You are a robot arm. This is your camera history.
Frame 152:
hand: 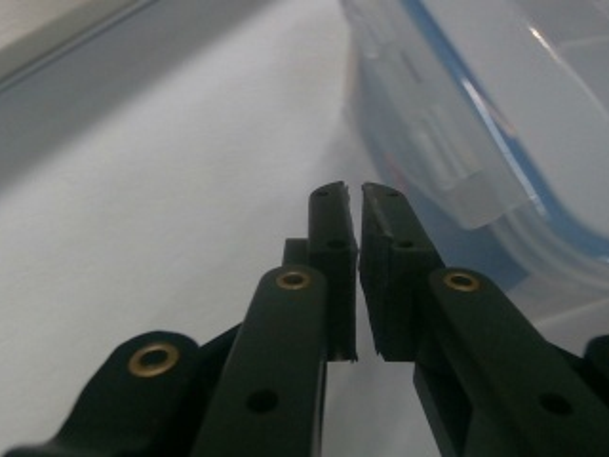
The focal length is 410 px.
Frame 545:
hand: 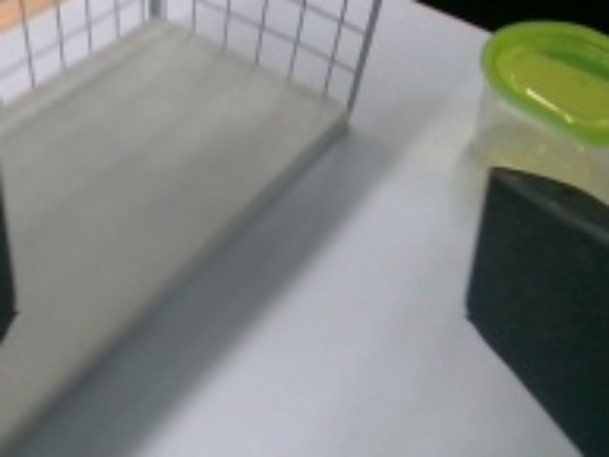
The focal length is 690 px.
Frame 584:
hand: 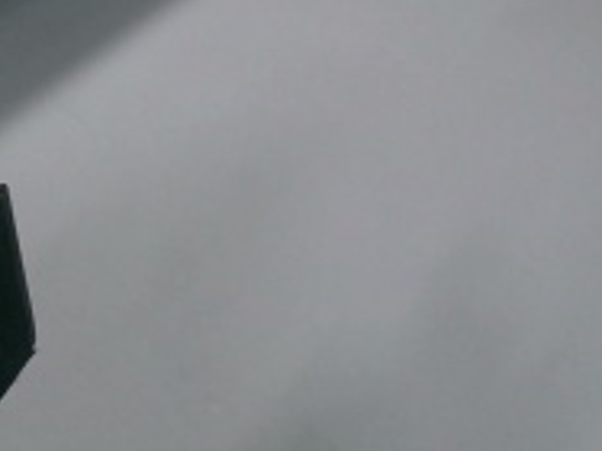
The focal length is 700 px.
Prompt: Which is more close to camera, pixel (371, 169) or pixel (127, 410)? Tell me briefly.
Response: Measured from the camera, the closer of pixel (371, 169) and pixel (127, 410) is pixel (127, 410).

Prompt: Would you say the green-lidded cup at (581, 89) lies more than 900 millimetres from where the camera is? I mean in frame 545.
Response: No

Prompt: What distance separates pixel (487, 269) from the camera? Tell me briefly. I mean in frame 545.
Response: The camera is separated from pixel (487, 269) by 105 millimetres.

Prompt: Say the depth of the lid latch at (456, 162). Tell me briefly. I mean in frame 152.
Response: The range from the camera to the lid latch at (456, 162) is 84 millimetres.

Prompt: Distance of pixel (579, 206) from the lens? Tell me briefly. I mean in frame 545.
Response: Along the camera's viewing axis, pixel (579, 206) is 93 millimetres out.

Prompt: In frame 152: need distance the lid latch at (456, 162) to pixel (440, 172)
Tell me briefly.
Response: Straight-line distance, the lid latch at (456, 162) to pixel (440, 172): 9 millimetres.

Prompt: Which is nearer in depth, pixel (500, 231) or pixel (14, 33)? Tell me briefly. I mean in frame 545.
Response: Weighing pixel (500, 231) against pixel (14, 33) for camera distance, the nearer is pixel (500, 231).

